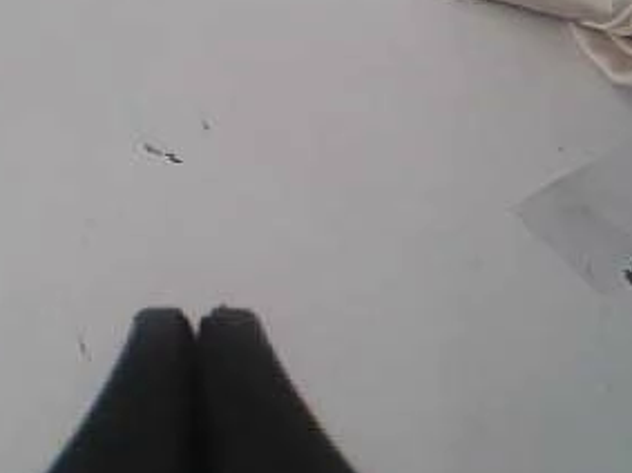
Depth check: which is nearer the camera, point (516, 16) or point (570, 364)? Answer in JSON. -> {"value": "point (570, 364)"}
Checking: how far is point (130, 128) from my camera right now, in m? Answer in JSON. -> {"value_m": 0.33}
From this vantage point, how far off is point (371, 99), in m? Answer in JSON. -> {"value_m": 0.34}
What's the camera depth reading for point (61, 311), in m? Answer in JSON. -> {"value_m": 0.28}
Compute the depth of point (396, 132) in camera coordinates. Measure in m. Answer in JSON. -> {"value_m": 0.32}
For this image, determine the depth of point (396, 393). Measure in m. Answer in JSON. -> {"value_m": 0.27}
